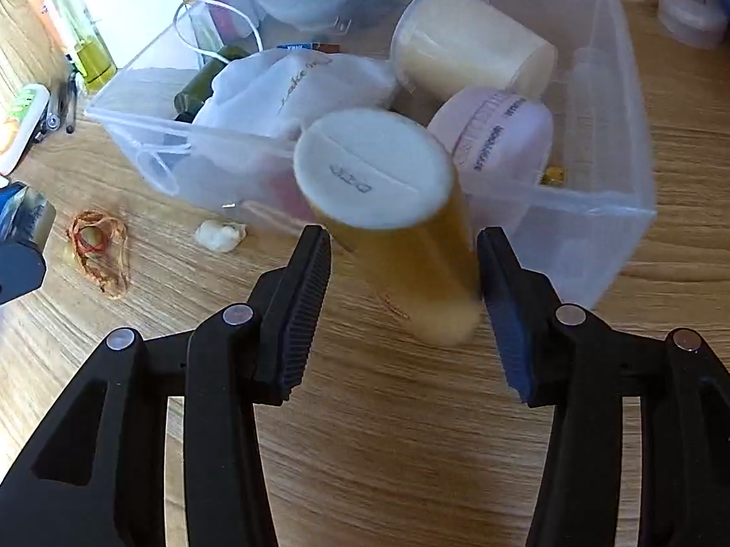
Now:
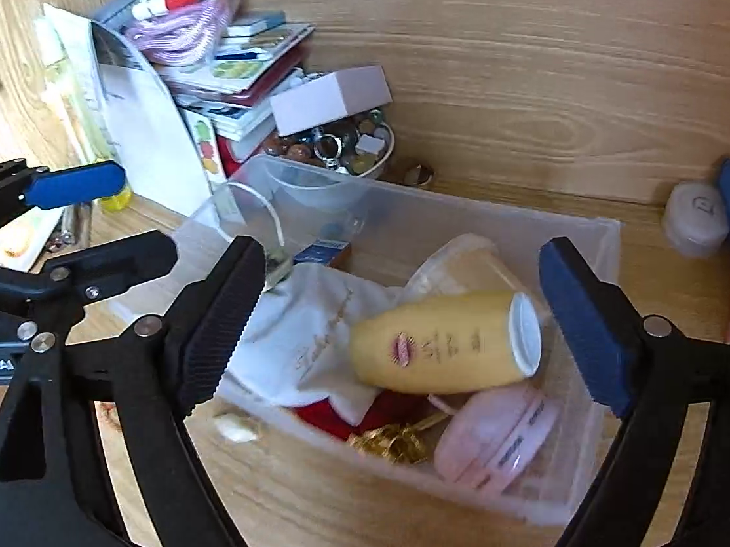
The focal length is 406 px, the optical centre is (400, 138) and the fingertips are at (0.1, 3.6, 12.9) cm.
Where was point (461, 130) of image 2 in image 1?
out of view
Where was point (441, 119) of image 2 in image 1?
out of view
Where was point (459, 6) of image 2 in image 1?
out of view
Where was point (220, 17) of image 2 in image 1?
out of view
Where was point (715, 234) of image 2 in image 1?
[712, 20]
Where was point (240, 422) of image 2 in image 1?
[220, 225]
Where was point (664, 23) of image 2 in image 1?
out of view
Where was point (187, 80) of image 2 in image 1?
out of view
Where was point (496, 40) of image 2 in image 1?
out of view
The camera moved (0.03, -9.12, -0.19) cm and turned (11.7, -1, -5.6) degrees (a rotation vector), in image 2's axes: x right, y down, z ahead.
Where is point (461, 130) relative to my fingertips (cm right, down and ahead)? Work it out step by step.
Match in image 1: out of view, so can't triangulate
Depth ≈ 34.3 cm
Right of the camera = (x − centre x) × depth ÷ focal length = (461 − 400) × 34.3 ÷ 406 = 5.2 cm
Down from the camera = (y − centre y) × depth ÷ focal length = (130 − 138) × 34.3 ÷ 406 = -0.7 cm
Offset = (right, down, depth) − fingertips = (5.2, -0.7, 34.3) − (0.1, 3.6, 12.9) = (5.1, -4.3, 21.4) cm
Between the fingers? no
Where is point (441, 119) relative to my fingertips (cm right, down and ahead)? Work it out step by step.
Match in image 1: out of view, so can't triangulate
Depth ≈ 34.5 cm
Right of the camera = (x − centre x) × depth ÷ focal length = (441 − 400) × 34.5 ÷ 406 = 3.5 cm
Down from the camera = (y − centre y) × depth ÷ focal length = (119 − 138) × 34.5 ÷ 406 = -1.6 cm
Offset = (right, down, depth) − fingertips = (3.5, -1.6, 34.5) − (0.1, 3.6, 12.9) = (3.4, -5.2, 21.6) cm
Between the fingers? no
